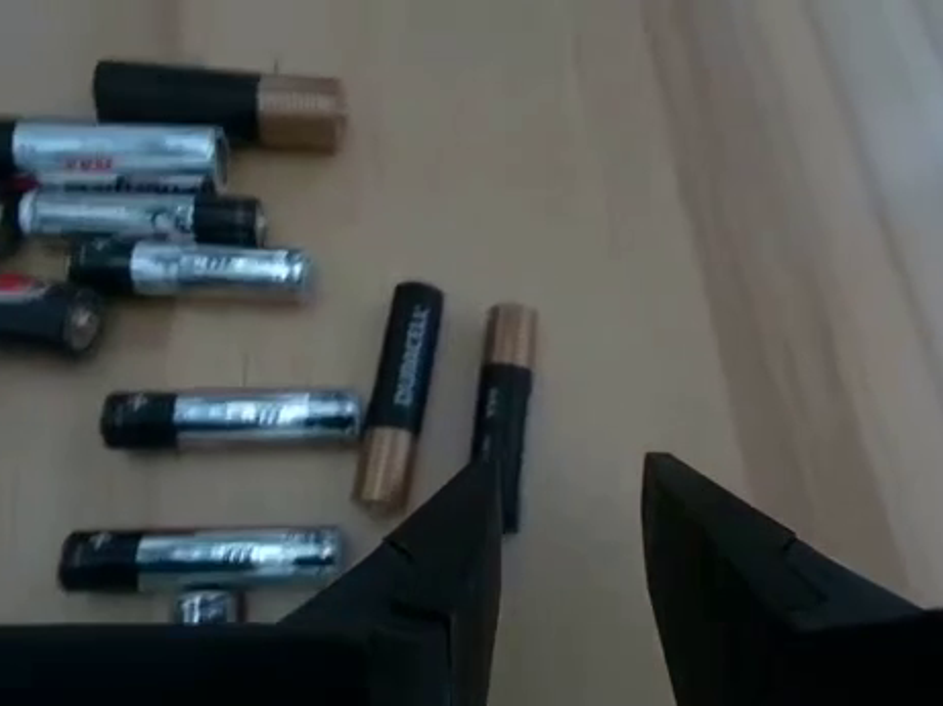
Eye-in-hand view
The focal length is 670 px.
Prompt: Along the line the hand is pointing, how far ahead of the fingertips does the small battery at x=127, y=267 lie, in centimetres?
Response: 2.5 cm

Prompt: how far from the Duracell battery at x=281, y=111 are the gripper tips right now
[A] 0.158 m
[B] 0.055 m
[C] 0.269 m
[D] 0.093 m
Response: [D] 0.093 m

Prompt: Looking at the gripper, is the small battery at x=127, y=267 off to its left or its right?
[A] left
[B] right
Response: [A] left

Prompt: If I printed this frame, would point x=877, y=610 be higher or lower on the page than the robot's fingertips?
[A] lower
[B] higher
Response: [A] lower

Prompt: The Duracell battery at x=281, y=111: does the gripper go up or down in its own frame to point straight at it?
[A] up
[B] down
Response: [A] up

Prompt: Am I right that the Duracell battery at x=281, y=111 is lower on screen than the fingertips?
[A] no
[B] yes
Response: [A] no

